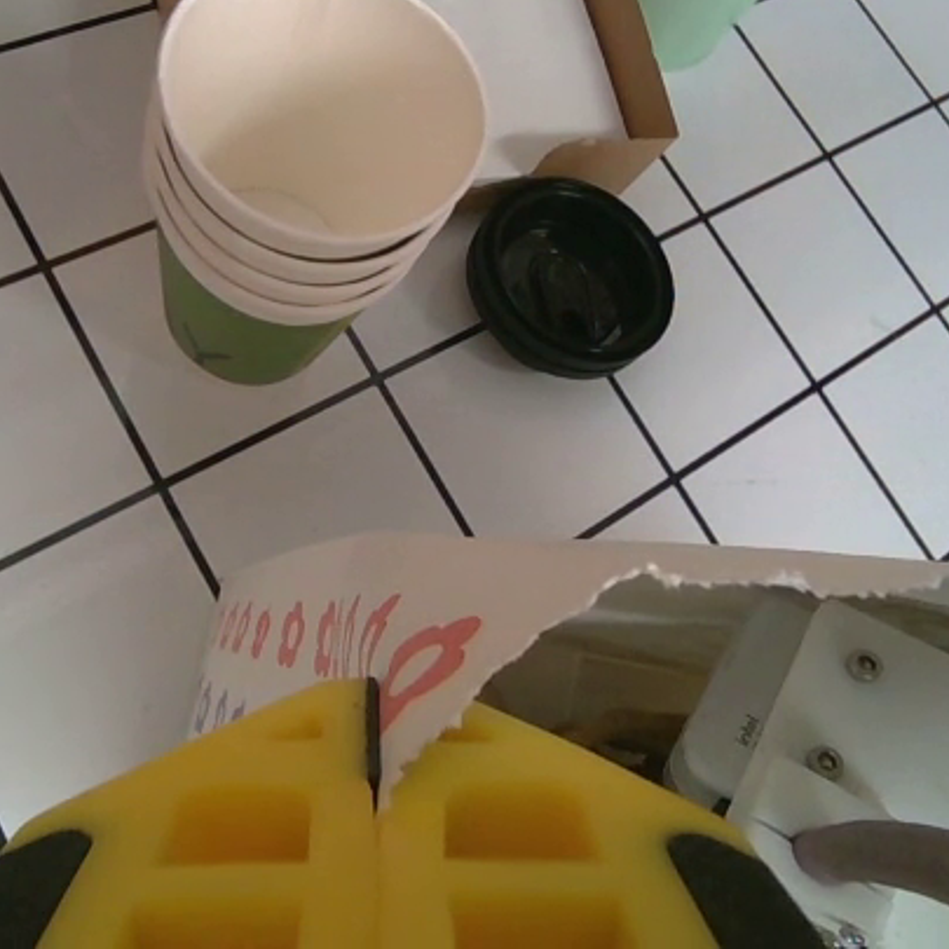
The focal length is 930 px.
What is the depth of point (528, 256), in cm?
40.6
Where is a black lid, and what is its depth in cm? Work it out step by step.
Pixel: (570, 272)
Edges: (492, 204), (641, 353)
Apparent size = sqrt((641 - 492)**2 + (353 - 204)**2) = 211 px
Physical size ~ 8.9 cm
Depth = focal length * physical size / apparent size = 930 * 8.9 / 211 = 39.2 cm
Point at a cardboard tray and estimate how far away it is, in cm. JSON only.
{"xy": [610, 1], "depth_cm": 43.5}
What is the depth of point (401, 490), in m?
0.38
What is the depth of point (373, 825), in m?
0.07
